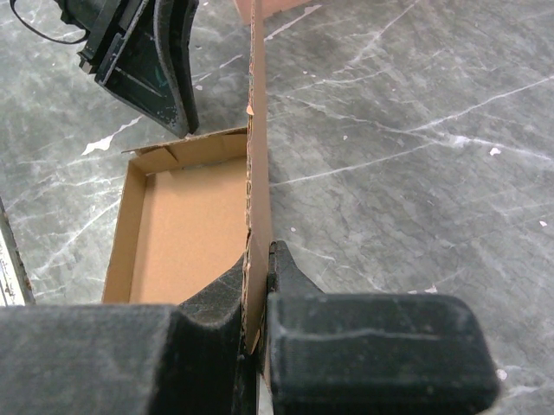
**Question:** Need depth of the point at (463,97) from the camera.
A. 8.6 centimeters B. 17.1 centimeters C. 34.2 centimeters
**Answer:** C. 34.2 centimeters

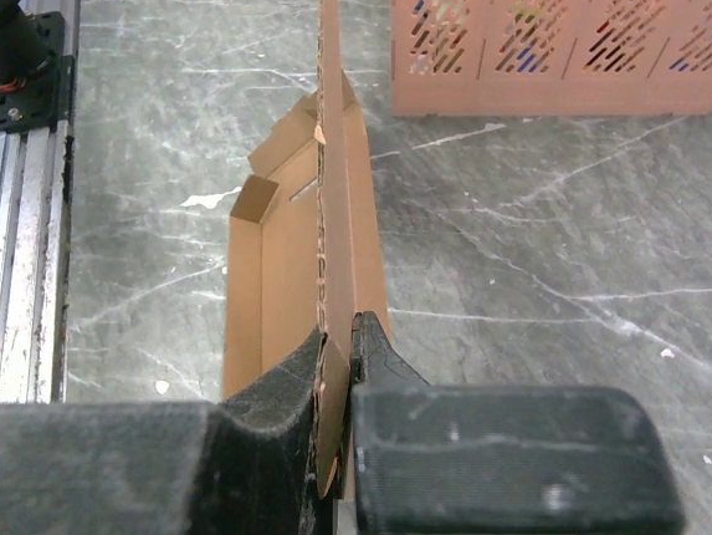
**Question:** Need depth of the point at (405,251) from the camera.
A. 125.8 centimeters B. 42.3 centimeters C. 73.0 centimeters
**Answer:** B. 42.3 centimeters

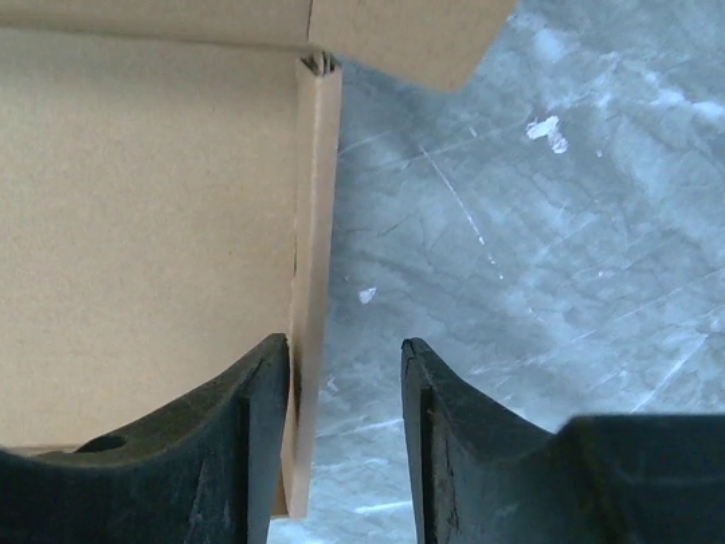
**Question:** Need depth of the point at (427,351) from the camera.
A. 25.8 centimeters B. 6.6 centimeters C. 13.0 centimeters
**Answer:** C. 13.0 centimeters

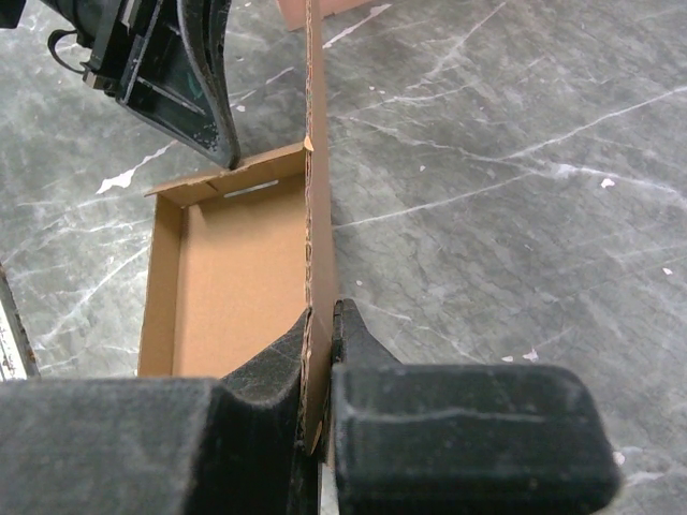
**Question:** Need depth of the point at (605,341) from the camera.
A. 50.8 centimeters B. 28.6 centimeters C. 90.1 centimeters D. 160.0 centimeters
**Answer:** B. 28.6 centimeters

